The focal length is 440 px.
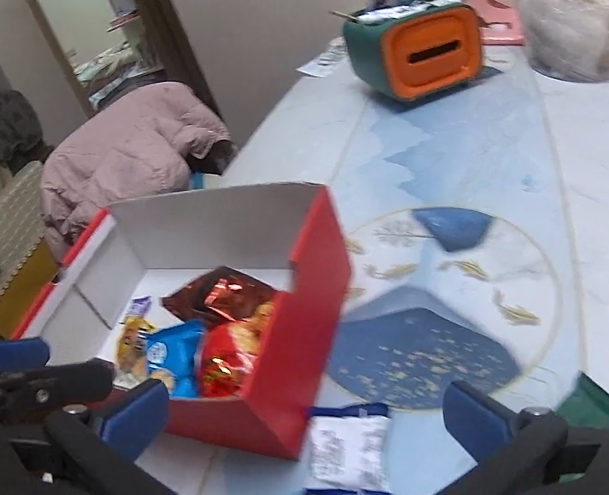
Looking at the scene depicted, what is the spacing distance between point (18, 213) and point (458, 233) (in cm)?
175.6

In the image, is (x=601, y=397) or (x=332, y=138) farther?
(x=332, y=138)

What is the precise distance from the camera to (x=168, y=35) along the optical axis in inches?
100.82

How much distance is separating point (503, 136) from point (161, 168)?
0.75 meters

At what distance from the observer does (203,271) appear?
511 mm

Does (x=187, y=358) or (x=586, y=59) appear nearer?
(x=187, y=358)

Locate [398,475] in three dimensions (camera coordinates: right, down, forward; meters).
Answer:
(0.067, 0.161, 0.284)

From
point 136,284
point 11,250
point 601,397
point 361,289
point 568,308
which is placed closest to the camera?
point 601,397

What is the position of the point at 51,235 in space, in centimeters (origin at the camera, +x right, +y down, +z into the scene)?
(-67.0, -4.1, 105.6)

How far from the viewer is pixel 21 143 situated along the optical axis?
1.64 metres

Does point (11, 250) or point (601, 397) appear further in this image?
point (11, 250)

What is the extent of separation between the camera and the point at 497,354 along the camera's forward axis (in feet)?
1.08

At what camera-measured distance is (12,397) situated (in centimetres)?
13.6

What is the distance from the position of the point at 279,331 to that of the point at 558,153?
0.42m

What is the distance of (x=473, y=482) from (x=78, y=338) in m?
0.47

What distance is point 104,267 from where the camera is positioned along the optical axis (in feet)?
1.57

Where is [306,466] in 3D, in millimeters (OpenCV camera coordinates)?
(1, 165, 310)

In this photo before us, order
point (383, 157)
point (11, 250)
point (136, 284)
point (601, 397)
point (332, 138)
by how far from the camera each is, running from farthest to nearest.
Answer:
point (11, 250) → point (332, 138) → point (383, 157) → point (136, 284) → point (601, 397)

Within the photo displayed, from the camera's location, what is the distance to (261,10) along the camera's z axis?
111.9cm

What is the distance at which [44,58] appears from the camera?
5.703ft

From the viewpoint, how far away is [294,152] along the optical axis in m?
0.66

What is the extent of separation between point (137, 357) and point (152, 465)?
0.11 m

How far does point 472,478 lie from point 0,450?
84mm
